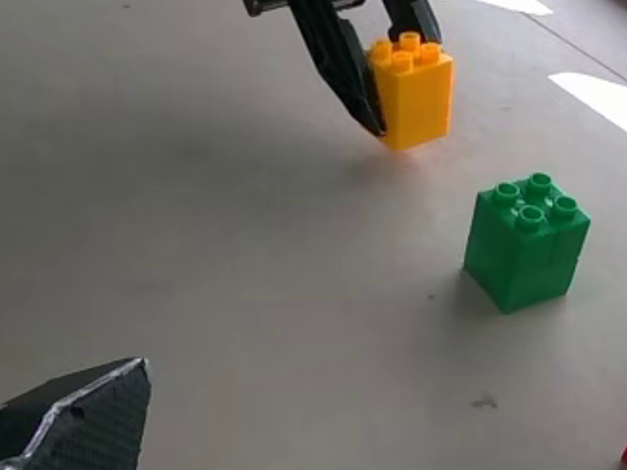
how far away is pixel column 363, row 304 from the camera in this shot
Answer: 292 mm.
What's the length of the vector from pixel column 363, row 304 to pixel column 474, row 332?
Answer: 44 mm.
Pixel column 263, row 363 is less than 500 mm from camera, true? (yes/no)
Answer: Yes.
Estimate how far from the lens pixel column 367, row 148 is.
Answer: 374 mm.
